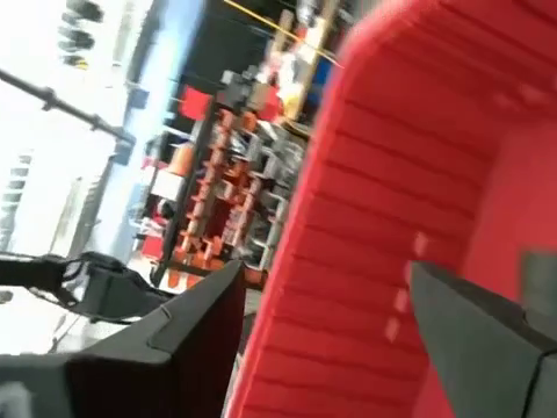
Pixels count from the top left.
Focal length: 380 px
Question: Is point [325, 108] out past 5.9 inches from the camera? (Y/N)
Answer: Y

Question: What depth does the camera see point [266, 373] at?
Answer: Roughly 37.6 centimeters.

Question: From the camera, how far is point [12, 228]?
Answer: Looks like 354.3 centimeters.

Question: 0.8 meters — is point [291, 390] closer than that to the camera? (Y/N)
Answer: Y

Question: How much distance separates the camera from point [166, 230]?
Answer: I'd say 212.7 centimeters.

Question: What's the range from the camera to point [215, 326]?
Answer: Its depth is about 7.7 centimeters.

